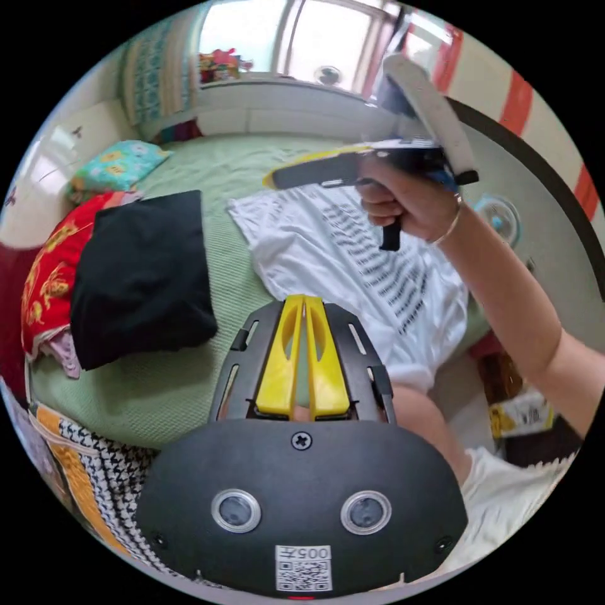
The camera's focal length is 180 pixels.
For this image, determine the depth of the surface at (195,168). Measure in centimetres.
61.4
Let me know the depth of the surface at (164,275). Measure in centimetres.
24.3
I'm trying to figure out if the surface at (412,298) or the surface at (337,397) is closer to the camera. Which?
surface at (337,397)
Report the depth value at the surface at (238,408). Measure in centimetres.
6.0
